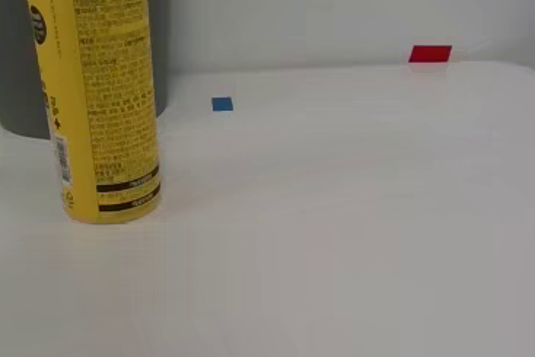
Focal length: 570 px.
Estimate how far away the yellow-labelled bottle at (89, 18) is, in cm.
29.7
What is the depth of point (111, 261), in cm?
31.7
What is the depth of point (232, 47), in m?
0.609
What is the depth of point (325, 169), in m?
0.406
